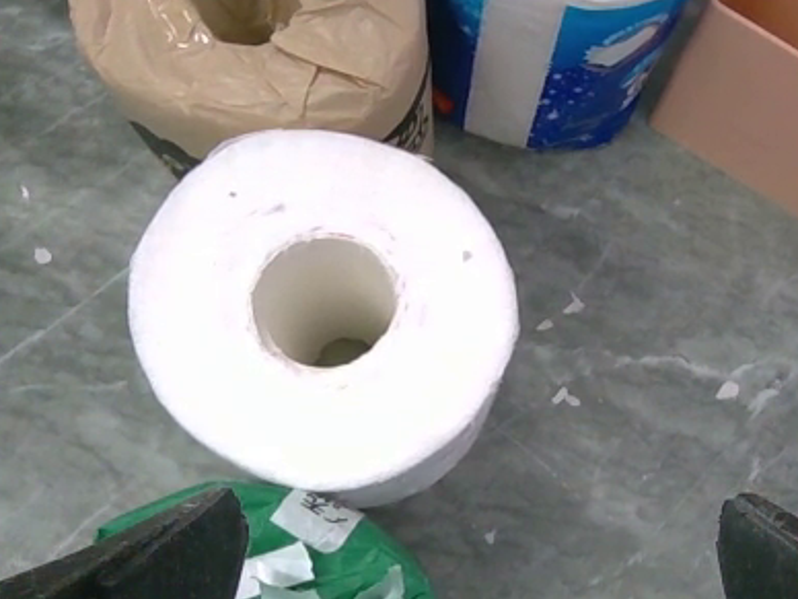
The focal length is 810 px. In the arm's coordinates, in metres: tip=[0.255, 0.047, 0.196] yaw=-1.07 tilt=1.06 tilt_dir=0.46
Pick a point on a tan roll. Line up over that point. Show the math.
Tan roll: at (223, 31)
Going straight down, the gripper lands at: (464, 529)
Error right in the picture ≈ -0.084 m
Error up in the picture ≈ 0.153 m
Picture right, in the arm's axes = (cos(yaw), sin(yaw)) = (cos(-1.07), sin(-1.07)) = (0.480, -0.877)
Picture up, in the arm's axes = (-sin(yaw), cos(yaw)) = (0.877, 0.480)
Move = error right × picture right + error up × picture up = -0.084 × (0.480, -0.877) + 0.153 × (0.877, 0.480) = (0.094, 0.147) m
Goal = tip + move = (0.255, 0.047) + (0.094, 0.147) = (0.349, 0.194) m
Length of the move = √(0.094² + 0.147²) = 0.174 m
Already lined up (within 0.02 m)? 0.174 ≥ 0.02, so no
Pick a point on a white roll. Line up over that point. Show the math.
White roll: at (305, 250)
Going straight down, the gripper lands at: (464, 529)
Error right in the picture ≈ -0.052 m
Error up in the picture ≈ 0.076 m
Picture right, in the arm's axes = (cos(yaw), sin(yaw)) = (cos(-1.07), sin(-1.07)) = (0.480, -0.877)
Picture up, in the arm's axes = (-sin(yaw), cos(yaw)) = (0.877, 0.480)
Move = error right × picture right + error up × picture up = -0.052 × (0.480, -0.877) + 0.076 × (0.877, 0.480) = (0.042, 0.082) m
Goal = tip + move = (0.255, 0.047) + (0.042, 0.082) = (0.297, 0.129) m
Length of the move = √(0.042² + 0.082²) = 0.092 m
Already lined up (within 0.02 m)? 0.092 ≥ 0.02, so no
